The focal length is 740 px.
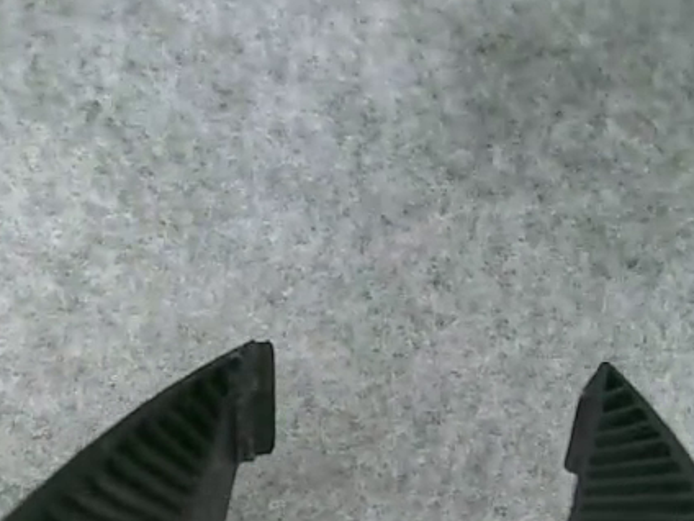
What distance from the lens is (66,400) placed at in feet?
0.71

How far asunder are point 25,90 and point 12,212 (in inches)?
1.30

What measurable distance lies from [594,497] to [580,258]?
0.413 feet

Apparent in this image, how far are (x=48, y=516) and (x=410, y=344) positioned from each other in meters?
0.14

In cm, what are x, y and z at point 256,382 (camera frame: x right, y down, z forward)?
(-1.5, 2.0, 12.1)

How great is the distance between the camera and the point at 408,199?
0.671ft

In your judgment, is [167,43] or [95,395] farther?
[95,395]

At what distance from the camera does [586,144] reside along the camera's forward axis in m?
0.20

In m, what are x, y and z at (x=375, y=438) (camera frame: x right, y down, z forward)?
(0.009, 0.054, 0.228)

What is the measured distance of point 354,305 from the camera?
213mm

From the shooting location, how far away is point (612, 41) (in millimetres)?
195

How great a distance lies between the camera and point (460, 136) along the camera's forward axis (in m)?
0.20

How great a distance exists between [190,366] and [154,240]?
4.0cm

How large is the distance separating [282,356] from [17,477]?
0.09 m

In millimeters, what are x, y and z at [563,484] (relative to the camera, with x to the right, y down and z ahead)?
(68, 70, 237)

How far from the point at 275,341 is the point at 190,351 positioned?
0.03 metres

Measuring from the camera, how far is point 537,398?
0.23 m

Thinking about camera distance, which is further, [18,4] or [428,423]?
[428,423]

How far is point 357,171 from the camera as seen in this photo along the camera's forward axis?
20.1cm

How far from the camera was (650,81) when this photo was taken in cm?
19.9
